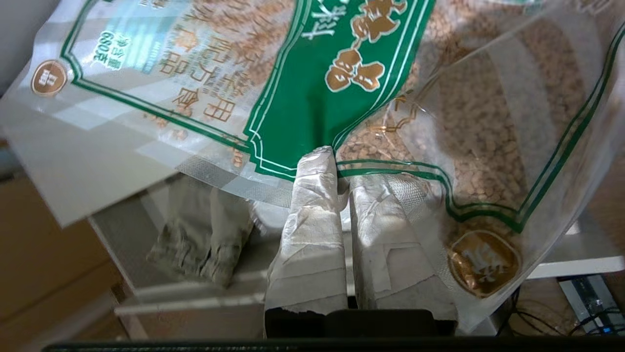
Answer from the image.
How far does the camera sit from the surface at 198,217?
Around 81.5 centimeters.
